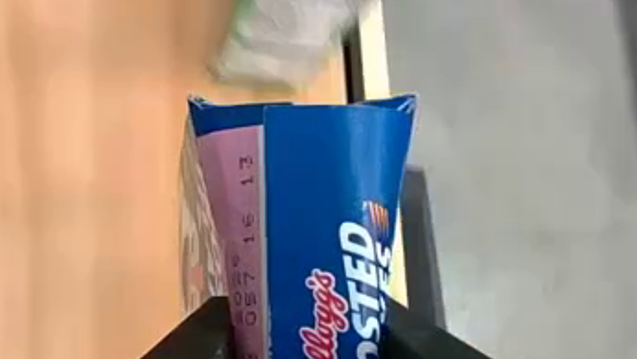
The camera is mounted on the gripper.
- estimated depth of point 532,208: 1.31 meters.
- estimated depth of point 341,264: 0.09 meters.
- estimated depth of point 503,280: 1.24 meters.
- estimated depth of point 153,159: 0.24 meters.
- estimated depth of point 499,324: 1.22 meters.
